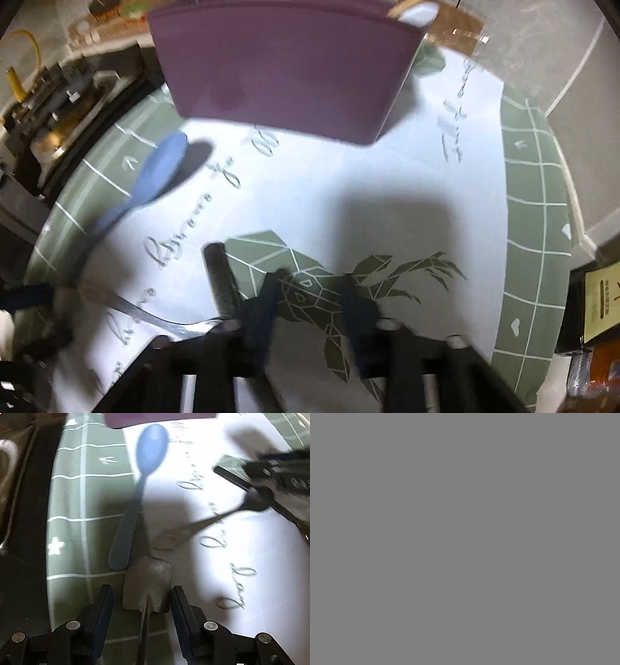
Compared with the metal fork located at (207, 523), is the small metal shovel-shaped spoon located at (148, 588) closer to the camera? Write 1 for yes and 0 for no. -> 1
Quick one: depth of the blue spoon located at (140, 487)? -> 166 millimetres
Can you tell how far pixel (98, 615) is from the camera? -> 83 millimetres
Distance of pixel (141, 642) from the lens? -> 108 millimetres
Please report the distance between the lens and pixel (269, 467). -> 151 millimetres
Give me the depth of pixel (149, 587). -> 117 millimetres
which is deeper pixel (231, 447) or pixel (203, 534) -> Pixel (231, 447)
